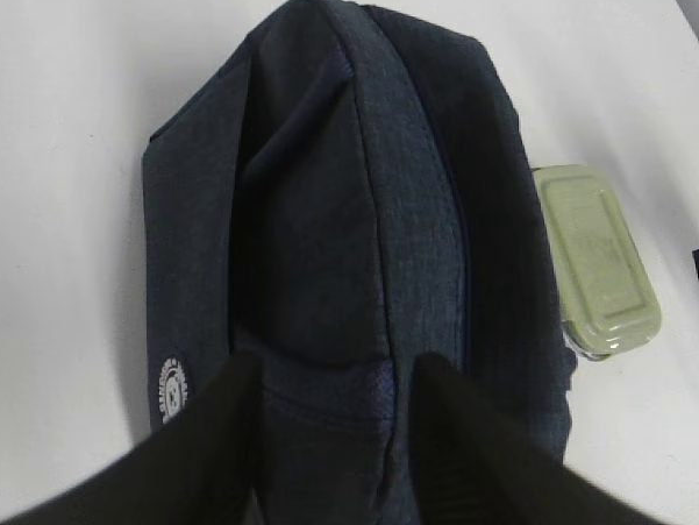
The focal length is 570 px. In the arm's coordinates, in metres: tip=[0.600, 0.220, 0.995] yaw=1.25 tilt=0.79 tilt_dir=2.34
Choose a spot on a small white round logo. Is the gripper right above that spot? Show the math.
Small white round logo: at (170, 387)
Where the gripper would land: (157, 403)
Error right in the picture: about -0.007 m (as if seen from straight overhead; perspective puts the point's pixel right of the landing spot)
Error up in the picture: about 0.007 m
Picture right, in the arm's axes = (cos(yaw), sin(yaw)) = (cos(1.25), sin(1.25)) = (0.315, 0.949)
Picture up, in the arm's axes = (-sin(yaw), cos(yaw)) = (-0.949, 0.315)
Move = error right * picture right + error up * picture up = -0.007 * (0.315, 0.949) + 0.007 * (-0.949, 0.315) = (-0.009, -0.004) m
Goal = tip + move = (0.600, 0.220) + (-0.009, -0.004) = (0.591, 0.216) m
Length of the move = sqrt((-0.009)^2 + (-0.004)^2) = 0.010 m
Lined up (within 0.02 m)? 0.010 < 0.02, so yes
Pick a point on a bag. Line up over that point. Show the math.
Bag: at (397, 199)
Where the gripper would land: (157, 403)
Error right in the picture: about 0.032 m
Error up in the picture: about 0.058 m
Picture right, in the arm's axes = (cos(yaw), sin(yaw)) = (cos(1.25), sin(1.25)) = (0.315, 0.949)
Picture up, in the arm's axes = (-sin(yaw), cos(yaw)) = (-0.949, 0.315)
Move = error right * picture right + error up * picture up = 0.032 * (0.315, 0.949) + 0.058 * (-0.949, 0.315) = (-0.045, 0.049) m
Goal = tip + move = (0.600, 0.220) + (-0.045, 0.049) = (0.555, 0.269) m
Length of the move = sqrt((-0.045)^2 + 0.049^2) = 0.067 m
Lined up already (within 0.02 m)? 0.067 >= 0.02, so no
